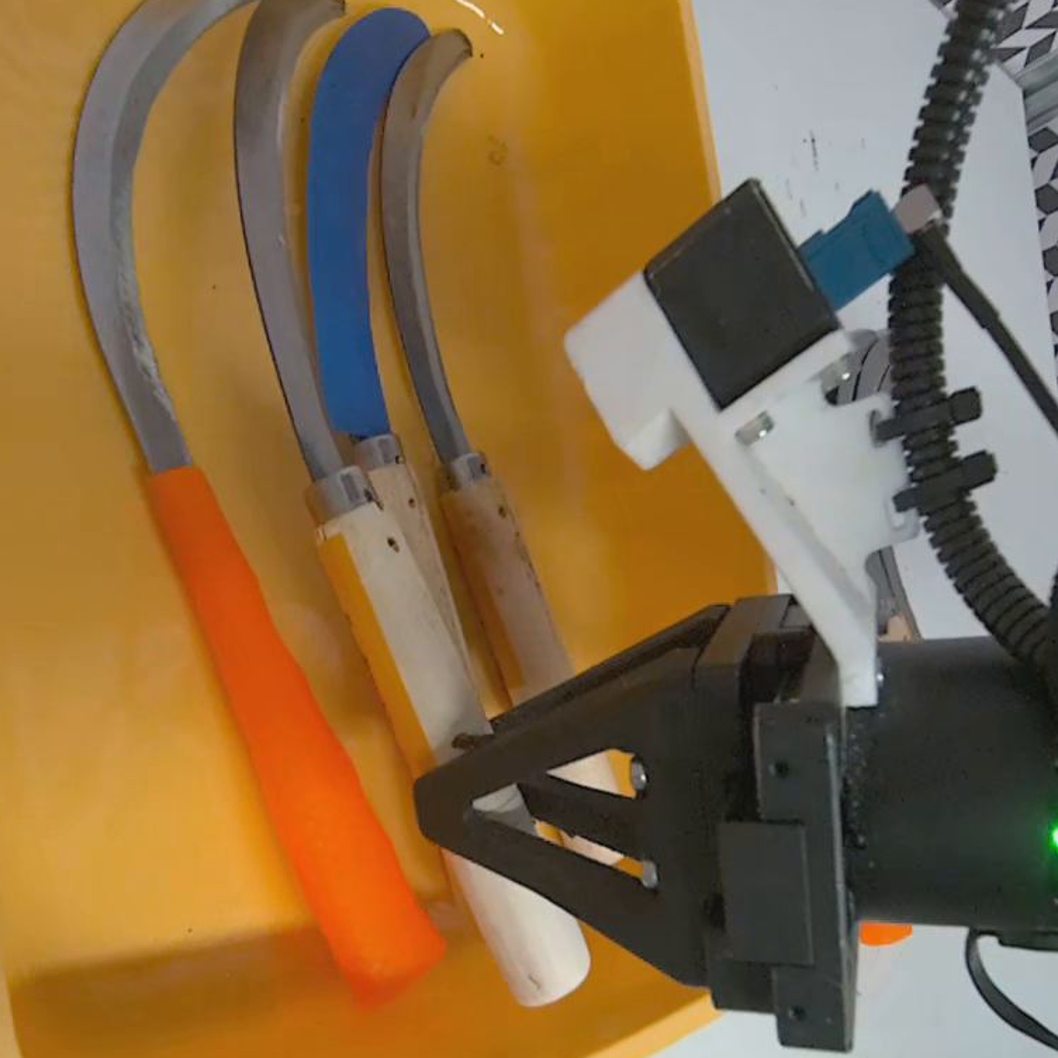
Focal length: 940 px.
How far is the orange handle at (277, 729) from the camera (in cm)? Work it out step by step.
Physical size ≈ 14.5 cm
Endpoints: (150, 479), (407, 985)
Apparent size = √((407 − 150)² + (985 − 479)²) = 568 px
Distance from the camera = focal length × physical size ÷ apparent size = 940 × 14.5 ÷ 568 = 24.0 cm
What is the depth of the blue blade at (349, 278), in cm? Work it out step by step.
Physical size ≈ 13.6 cm
Endpoints: (336, 427), (375, 11)
Apparent size = √((375 − 336)² + (427 − 11)²) = 418 px
Distance from the camera = focal length × physical size ÷ apparent size = 940 × 13.6 ÷ 418 = 30.6 cm
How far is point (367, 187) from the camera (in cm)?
29.5
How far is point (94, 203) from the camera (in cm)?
25.1
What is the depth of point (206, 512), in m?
0.25
